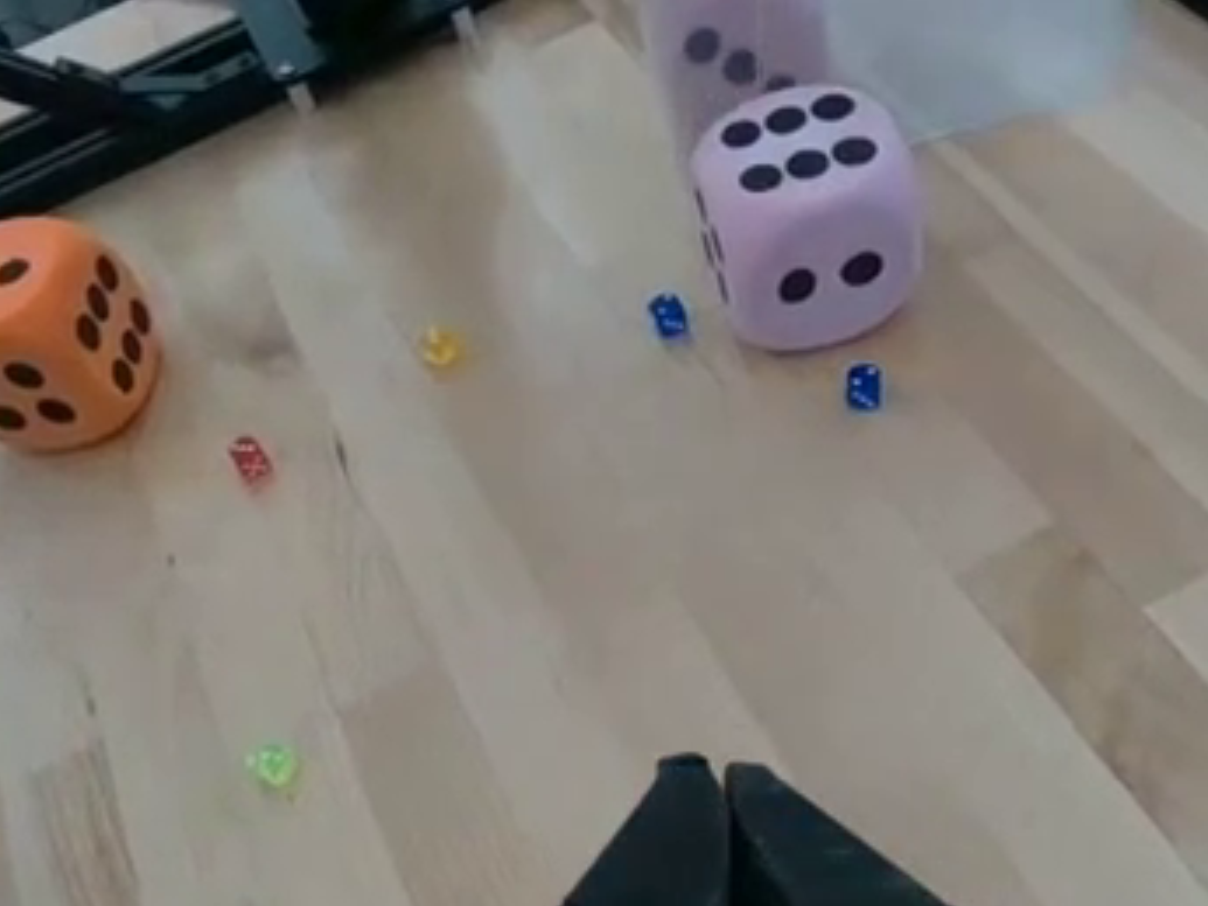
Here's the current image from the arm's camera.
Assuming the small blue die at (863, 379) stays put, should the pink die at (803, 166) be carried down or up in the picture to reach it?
down
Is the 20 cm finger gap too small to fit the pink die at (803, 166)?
no
